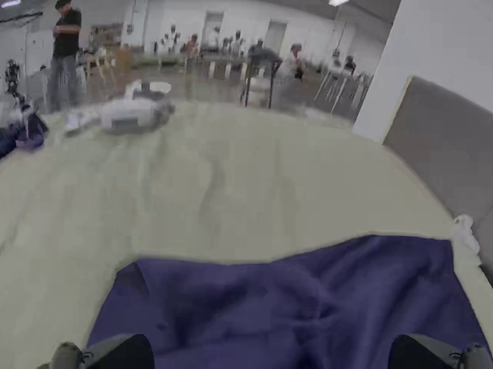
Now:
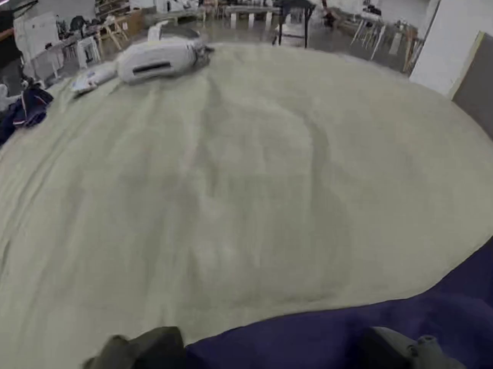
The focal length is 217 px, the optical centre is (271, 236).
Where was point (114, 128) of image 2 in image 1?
[93, 170]
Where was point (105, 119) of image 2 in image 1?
[88, 162]
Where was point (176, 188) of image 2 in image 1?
[122, 206]
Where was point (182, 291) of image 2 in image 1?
[115, 248]
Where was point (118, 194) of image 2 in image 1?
[93, 207]
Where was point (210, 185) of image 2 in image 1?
[139, 206]
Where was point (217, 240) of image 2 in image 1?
[136, 229]
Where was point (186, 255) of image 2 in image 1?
[121, 234]
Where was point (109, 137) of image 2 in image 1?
[90, 175]
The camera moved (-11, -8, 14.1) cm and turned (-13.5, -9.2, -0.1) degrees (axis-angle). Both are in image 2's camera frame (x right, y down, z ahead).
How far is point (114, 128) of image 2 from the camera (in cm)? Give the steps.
Match in image 1: (93, 170)
Lens distortion: too large to triangulate
Depth by eye: about 20.8 cm
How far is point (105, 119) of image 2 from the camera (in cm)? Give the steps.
Match in image 1: (88, 162)
Lens distortion: too large to triangulate
Depth by eye: about 22.0 cm
